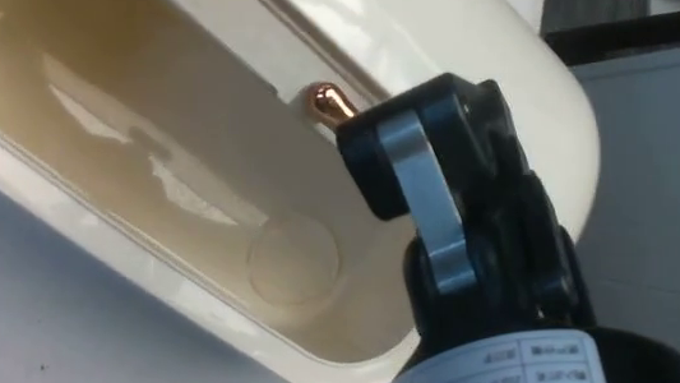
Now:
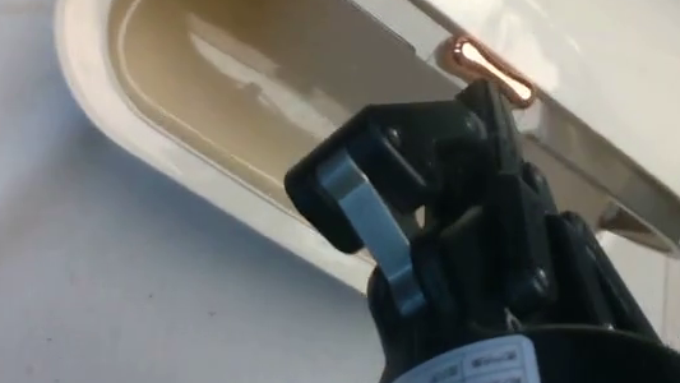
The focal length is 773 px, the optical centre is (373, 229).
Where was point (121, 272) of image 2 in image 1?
out of view
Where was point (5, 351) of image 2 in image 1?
out of view
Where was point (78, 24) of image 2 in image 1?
out of view
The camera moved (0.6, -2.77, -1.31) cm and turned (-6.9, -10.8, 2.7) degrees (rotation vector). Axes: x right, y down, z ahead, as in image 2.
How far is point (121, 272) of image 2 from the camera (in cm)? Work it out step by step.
Same point in image 1: out of view, so can't triangulate
Depth by eye ≈ 54.8 cm
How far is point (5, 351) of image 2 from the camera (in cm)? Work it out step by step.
Same point in image 1: out of view, so can't triangulate
Depth by eye ≈ 53.7 cm
